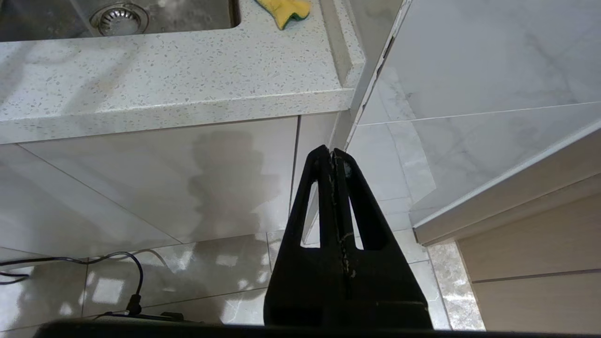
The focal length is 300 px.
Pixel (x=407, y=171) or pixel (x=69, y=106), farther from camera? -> pixel (x=407, y=171)
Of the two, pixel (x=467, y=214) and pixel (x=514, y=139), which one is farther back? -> pixel (x=467, y=214)
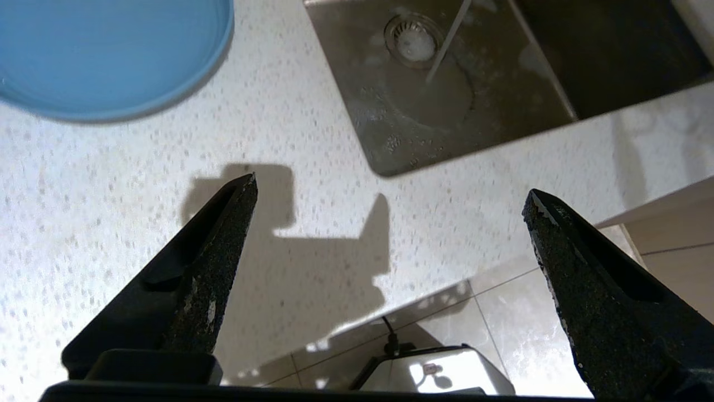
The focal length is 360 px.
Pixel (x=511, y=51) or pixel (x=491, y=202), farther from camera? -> pixel (x=511, y=51)
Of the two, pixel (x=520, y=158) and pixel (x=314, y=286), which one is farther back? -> pixel (x=520, y=158)
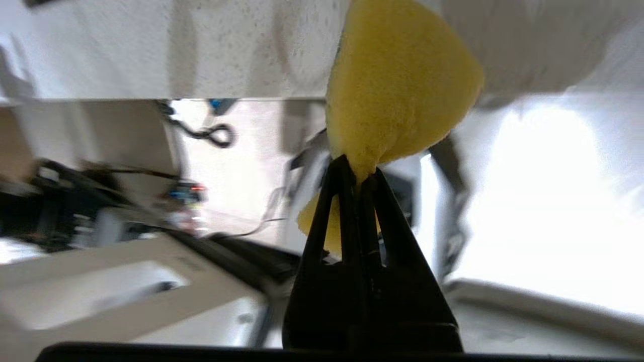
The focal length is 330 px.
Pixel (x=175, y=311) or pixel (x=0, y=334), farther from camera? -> pixel (x=175, y=311)
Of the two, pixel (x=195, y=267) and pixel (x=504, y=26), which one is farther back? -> pixel (x=195, y=267)
